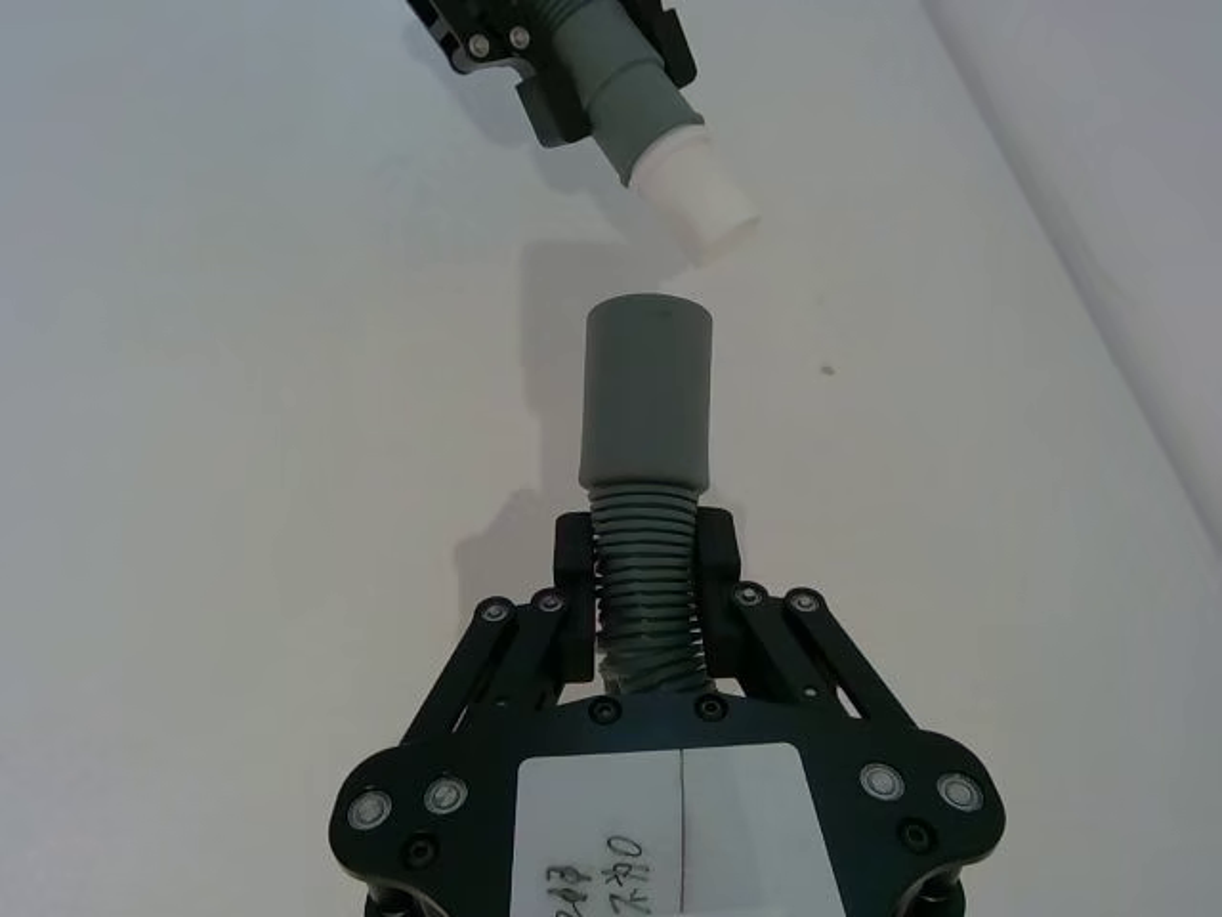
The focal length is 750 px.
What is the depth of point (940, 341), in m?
0.33
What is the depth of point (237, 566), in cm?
22.4
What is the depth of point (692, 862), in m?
0.09
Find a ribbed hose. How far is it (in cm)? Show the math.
Location: (642, 520)
Opposite edges: (600, 591), (691, 585)
Size in the image = √((691 − 600)² + (591 − 585)²) = 91 px
Physical size ≈ 1.9 cm
Depth = focal length × physical size ÷ size in the image = 750 × 1.9 ÷ 91 = 15.7 cm
